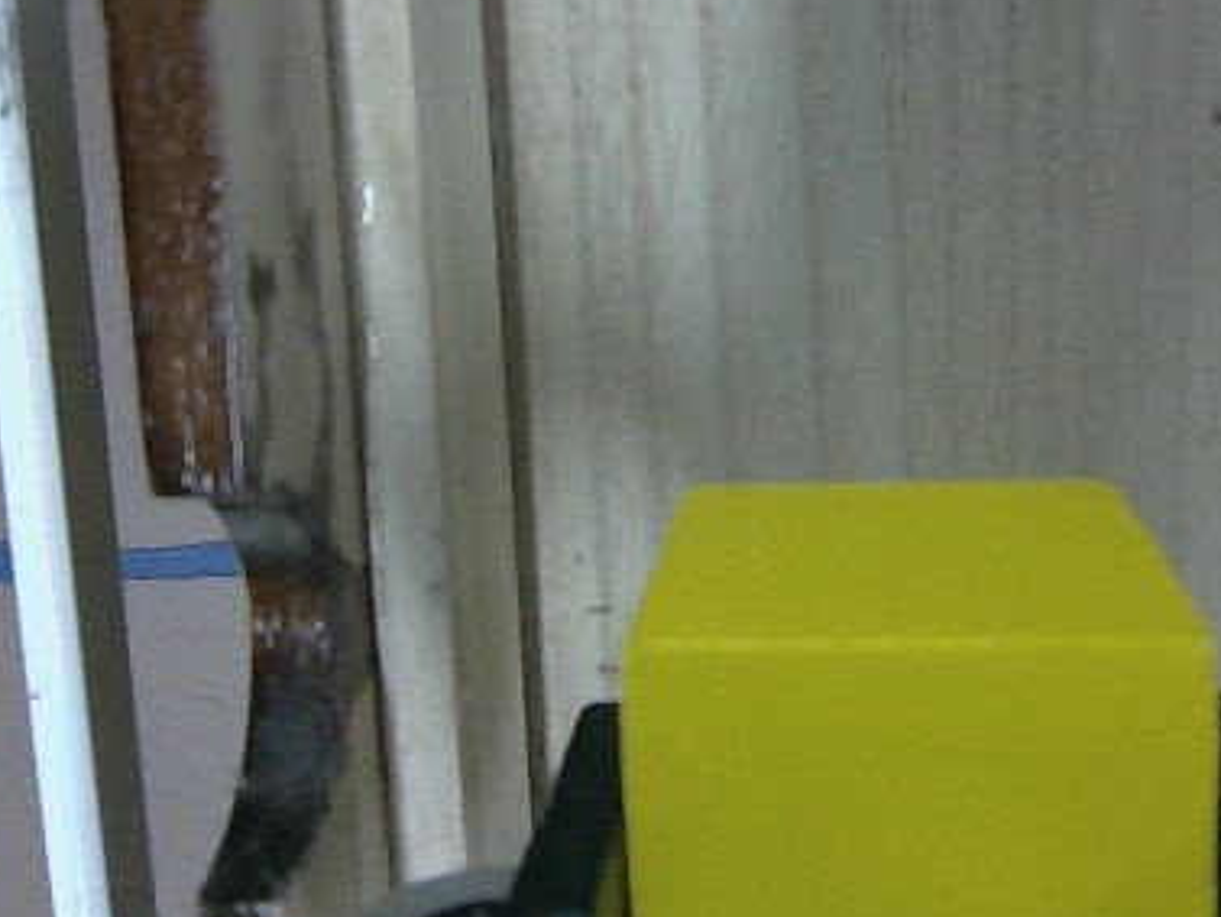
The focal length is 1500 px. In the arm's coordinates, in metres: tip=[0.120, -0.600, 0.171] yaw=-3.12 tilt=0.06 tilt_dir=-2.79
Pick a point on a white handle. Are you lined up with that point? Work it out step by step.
White handle: at (17, 432)
Spot straight below the gripper: (902, 777)
Gap right in the image: about -0.101 m
Gap up in the image: about 0.035 m
Image right, in the arm's axes = (cos(yaw), sin(yaw)) = (cos(-3.12), sin(-3.12)) = (-1.000, -0.022)
Image up, in the arm's axes = (-sin(yaw), cos(yaw)) = (0.022, -1.000)
Move = gap right * image right + gap up * image up = -0.101 * (-1.000, -0.022) + 0.035 * (0.022, -1.000) = (0.102, -0.033) m
Goal = tip + move = (0.120, -0.600) + (0.102, -0.033) = (0.222, -0.633) m
Distance to move = sqrt(0.102^2 + (-0.033)^2) = 0.107 m
Lined up (within 0.02 m)? 0.107 >= 0.02, so no
